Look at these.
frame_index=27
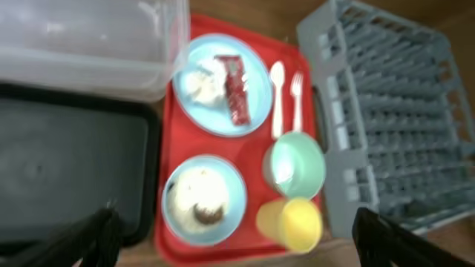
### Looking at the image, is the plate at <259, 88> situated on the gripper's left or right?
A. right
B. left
A. right

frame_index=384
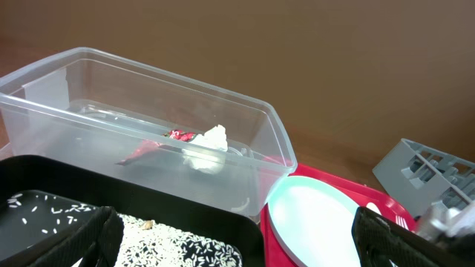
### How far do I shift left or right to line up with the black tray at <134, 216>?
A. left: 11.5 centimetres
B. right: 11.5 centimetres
A. left: 11.5 centimetres

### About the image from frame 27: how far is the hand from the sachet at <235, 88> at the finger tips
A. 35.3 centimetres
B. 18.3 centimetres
A. 35.3 centimetres

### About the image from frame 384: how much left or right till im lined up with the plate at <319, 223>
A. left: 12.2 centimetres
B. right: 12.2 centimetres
B. right: 12.2 centimetres

